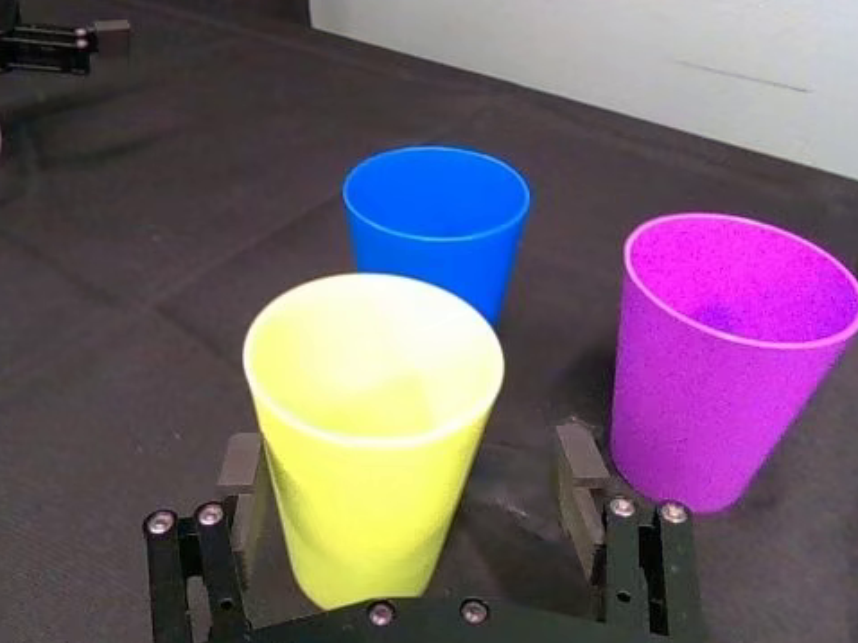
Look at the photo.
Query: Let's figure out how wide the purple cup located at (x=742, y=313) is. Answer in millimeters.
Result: 57 mm
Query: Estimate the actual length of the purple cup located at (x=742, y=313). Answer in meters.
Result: 0.091 m
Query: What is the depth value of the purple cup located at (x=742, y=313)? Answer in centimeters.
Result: 23.5 cm
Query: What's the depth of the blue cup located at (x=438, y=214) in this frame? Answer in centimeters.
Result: 28.0 cm
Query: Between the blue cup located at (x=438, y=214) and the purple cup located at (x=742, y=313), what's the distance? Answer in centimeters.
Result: 11.2 cm
